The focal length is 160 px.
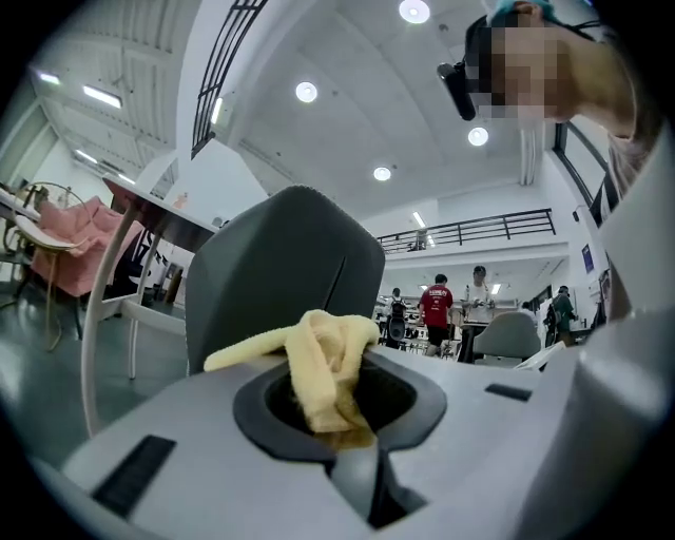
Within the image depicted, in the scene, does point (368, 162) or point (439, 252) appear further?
point (368, 162)

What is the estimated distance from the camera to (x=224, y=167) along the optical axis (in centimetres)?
286.4

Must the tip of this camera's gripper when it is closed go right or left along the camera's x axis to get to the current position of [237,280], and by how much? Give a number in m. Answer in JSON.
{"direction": "left", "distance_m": 0.147}

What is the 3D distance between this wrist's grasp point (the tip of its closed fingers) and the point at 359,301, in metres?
0.272

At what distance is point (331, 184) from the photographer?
21.738 feet

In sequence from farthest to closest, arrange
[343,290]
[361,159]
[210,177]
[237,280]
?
[361,159] > [210,177] > [343,290] > [237,280]

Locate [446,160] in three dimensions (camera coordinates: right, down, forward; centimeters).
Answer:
(366.2, -360.8, 410.2)

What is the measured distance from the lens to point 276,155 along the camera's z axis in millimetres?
5555

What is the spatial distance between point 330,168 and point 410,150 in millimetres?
3116

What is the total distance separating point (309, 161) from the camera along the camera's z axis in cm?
572.1

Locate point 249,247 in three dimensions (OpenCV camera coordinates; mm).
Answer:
(-124, -30, 209)

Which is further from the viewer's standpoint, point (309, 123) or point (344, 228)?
point (309, 123)

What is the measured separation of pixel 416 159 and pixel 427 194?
134.1 cm

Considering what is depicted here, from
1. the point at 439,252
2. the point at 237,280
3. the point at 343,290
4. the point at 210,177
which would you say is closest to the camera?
the point at 237,280

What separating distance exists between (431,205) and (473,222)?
193.5 centimetres

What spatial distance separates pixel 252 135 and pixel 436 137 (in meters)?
6.413

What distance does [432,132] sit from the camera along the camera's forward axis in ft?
11.375

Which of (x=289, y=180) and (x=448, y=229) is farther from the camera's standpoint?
(x=289, y=180)

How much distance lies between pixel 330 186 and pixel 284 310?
24.742 feet

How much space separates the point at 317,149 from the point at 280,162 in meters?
1.928

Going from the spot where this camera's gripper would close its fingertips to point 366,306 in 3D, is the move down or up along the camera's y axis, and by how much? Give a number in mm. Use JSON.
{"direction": "down", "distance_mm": 43}

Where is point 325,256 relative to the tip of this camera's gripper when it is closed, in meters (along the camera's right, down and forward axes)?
(-0.029, -0.076, 0.184)

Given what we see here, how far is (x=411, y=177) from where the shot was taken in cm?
513.9

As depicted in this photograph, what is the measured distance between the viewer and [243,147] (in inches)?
200.43

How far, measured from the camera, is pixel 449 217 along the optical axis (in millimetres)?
4424

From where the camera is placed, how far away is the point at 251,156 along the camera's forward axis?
557.4 cm

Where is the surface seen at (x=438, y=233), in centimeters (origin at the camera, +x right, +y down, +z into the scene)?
(312.6, -108.5, 438.9)
